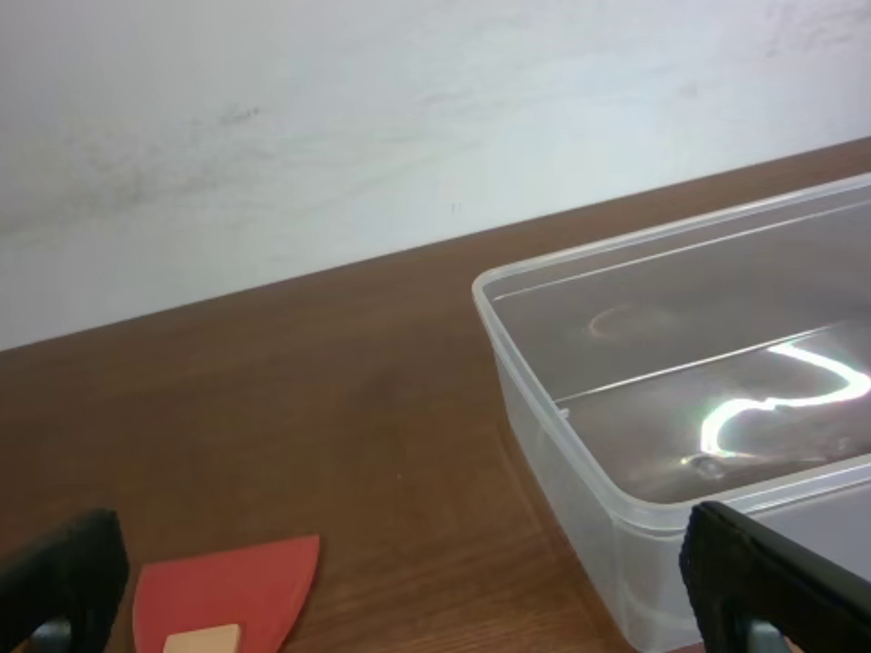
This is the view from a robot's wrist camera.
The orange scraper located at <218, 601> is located 23.3 cm from the end effector's fingertips.
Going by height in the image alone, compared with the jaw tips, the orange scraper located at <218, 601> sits lower.
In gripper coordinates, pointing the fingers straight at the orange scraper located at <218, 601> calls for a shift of 9.2 cm to the left and 17.3 cm down.
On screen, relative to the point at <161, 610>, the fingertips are higher.
